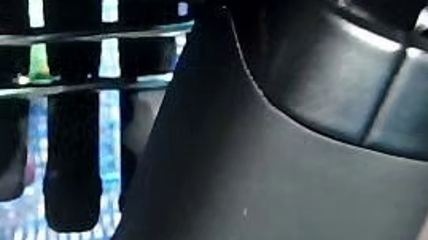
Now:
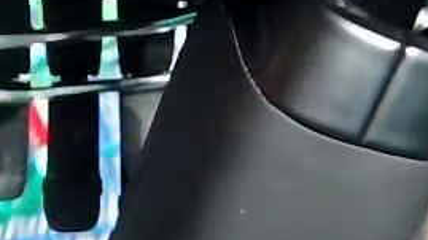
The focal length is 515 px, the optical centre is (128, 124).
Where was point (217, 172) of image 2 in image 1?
on the gripper
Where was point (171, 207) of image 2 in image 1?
on the gripper
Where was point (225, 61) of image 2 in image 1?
on the gripper
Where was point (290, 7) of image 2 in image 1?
on the gripper
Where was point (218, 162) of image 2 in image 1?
on the gripper
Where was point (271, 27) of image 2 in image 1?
on the gripper
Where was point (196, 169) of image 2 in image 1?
on the gripper
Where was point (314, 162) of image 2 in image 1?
on the gripper
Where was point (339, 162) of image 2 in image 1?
on the gripper
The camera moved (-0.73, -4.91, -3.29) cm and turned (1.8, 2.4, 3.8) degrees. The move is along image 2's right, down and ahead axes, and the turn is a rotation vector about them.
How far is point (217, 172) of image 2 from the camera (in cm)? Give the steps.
Match in image 1: it moves with the camera, so can't triangulate
Depth ~ 7.5 cm
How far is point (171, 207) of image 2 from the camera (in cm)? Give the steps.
Match in image 1: it moves with the camera, so can't triangulate
Depth ~ 8.1 cm
